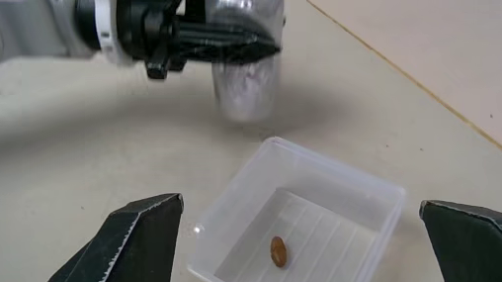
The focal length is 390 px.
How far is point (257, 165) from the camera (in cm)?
28.5
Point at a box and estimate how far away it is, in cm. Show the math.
Pixel: (299, 244)
Edges: (215, 203), (372, 274)
Size in the image = √((372 - 215)² + (274 - 203)²) = 172 px
True size ≈ 11.1 cm
Depth = focal length · true size / size in the image = 390 · 11.1 / 172 = 25.2 cm
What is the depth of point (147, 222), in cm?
7.9
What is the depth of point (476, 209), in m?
0.09
